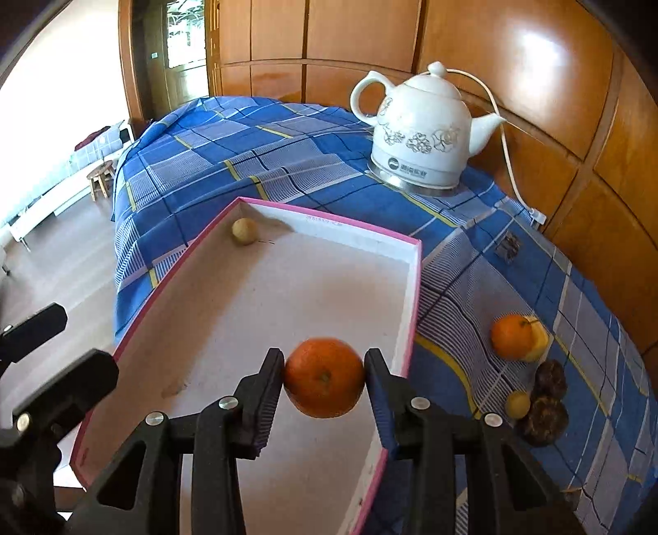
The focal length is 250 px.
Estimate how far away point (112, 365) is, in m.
0.069
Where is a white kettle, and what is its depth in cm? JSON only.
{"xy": [426, 134], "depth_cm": 25.9}
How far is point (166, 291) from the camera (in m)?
0.177
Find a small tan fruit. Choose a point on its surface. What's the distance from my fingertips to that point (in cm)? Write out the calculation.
Where the fingertips would meet: pixel (326, 356), depth ≈ 12.9 cm
Small tan fruit: pixel (245, 229), depth ≈ 22.2 cm
Ahead = object depth - fingertip depth = 22.2 - 12.9 = 9.3 cm
Right of the fingertips ≈ -7.3 cm
Down from the fingertips ≈ -9.0 cm
Total distance = √(ahead² + right² + down²) = √(9.3² + (-7.3)² + (-9.0)²) = 14.9 cm
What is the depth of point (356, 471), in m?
0.126
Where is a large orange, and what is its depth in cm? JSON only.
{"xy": [323, 374], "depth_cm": 10.2}
